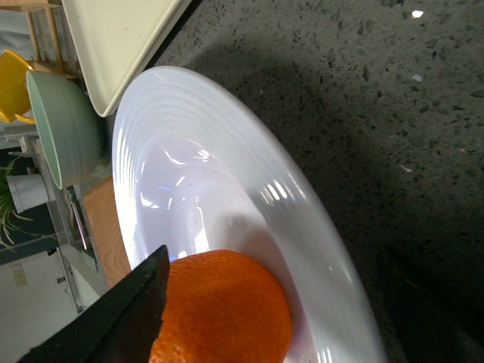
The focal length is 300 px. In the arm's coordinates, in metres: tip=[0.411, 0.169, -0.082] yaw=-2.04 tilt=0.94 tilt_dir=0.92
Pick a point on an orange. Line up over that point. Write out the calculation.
Orange: pixel (225, 314)
Spot straight below the gripper: (324, 227)
Offset right in the image ~ -0.009 m
Offset up in the image ~ -0.028 m
Image right, in the arm's axes = (cos(yaw), sin(yaw)) = (cos(-2.04), sin(-2.04)) = (-0.452, -0.892)
Image up, in the arm's axes = (-sin(yaw), cos(yaw)) = (0.892, -0.452)
Move = offset right * image right + offset up * image up = -0.009 * (-0.452, -0.892) + (-0.028) * (0.892, -0.452) = (-0.021, 0.021) m
New position = tip + move = (0.411, 0.169) + (-0.021, 0.021) = (0.390, 0.190) m
Distance to move = sqrt((-0.021)**2 + 0.021**2) = 0.030 m
Lined up before the move (within 0.02 m)? 0.030 >= 0.02, so no
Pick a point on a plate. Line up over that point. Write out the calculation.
Plate: pixel (206, 181)
Spot straight below the gripper: (324, 227)
Offset right in the image ~ -0.072 m
Offset up in the image ~ -0.002 m
Image right, in the arm's axes = (cos(yaw), sin(yaw)) = (cos(-2.04), sin(-2.04)) = (-0.452, -0.892)
Image up, in the arm's axes = (-sin(yaw), cos(yaw)) = (0.892, -0.452)
Move = offset right * image right + offset up * image up = -0.072 * (-0.452, -0.892) + (-0.002) * (0.892, -0.452) = (0.031, 0.065) m
New position = tip + move = (0.411, 0.169) + (0.031, 0.065) = (0.442, 0.234) m
Distance to move = sqrt(0.031**2 + 0.065**2) = 0.072 m
Lined up before the move (within 0.02 m)? 0.072 >= 0.02, so no
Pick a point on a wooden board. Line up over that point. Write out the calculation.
Wooden board: pixel (100, 204)
Spot straight below the gripper: (324, 227)
Offset right in the image ~ -0.334 m
Offset up in the image ~ -0.115 m (measured in the arm's xy plane; from this camera angle, the point appears above the landing spot)
Image right, in the arm's axes = (cos(yaw), sin(yaw)) = (cos(-2.04), sin(-2.04)) = (-0.452, -0.892)
Image up, in the arm's axes = (-sin(yaw), cos(yaw)) = (0.892, -0.452)
Move = offset right * image right + offset up * image up = -0.334 * (-0.452, -0.892) + (-0.115) * (0.892, -0.452) = (0.048, 0.350) m
New position = tip + move = (0.411, 0.169) + (0.048, 0.350) = (0.459, 0.519) m
Distance to move = sqrt(0.048**2 + 0.350**2) = 0.353 m
Lined up before the move (within 0.02 m)? 0.353 >= 0.02, so no
